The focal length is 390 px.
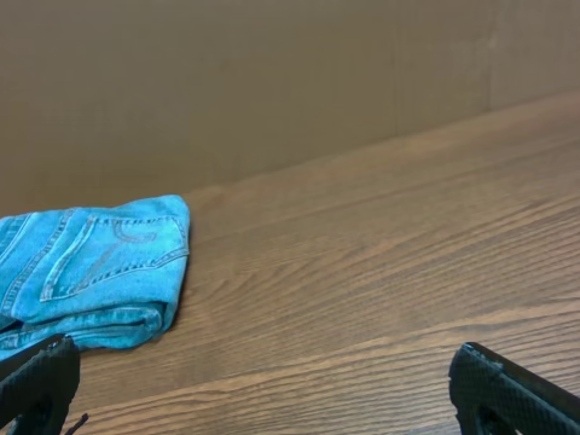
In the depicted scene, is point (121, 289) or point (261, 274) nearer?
point (121, 289)

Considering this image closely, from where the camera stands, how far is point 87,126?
21.37 inches

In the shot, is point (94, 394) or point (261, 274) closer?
point (94, 394)

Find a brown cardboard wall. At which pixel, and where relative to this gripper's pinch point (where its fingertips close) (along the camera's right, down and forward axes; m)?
(242, 73), offset (-0.060, -0.233, 0.443)

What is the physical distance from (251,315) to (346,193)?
0.220 m

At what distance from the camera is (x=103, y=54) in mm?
498

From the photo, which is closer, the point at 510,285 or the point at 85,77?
the point at 510,285

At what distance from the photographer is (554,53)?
1.942ft

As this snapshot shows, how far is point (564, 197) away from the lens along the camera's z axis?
1.318 ft

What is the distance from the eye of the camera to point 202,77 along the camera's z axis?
0.533 meters

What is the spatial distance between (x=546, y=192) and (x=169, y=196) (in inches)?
17.00

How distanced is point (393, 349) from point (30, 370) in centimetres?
26.1

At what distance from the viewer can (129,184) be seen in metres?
0.599

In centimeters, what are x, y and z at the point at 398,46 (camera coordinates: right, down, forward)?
(15.0, -23.8, 55.4)

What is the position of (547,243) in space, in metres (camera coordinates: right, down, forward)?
(0.224, 0.023, 0.352)

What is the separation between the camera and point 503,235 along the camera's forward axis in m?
0.374

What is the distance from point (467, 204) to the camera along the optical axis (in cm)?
42.9

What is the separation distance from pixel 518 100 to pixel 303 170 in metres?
0.351
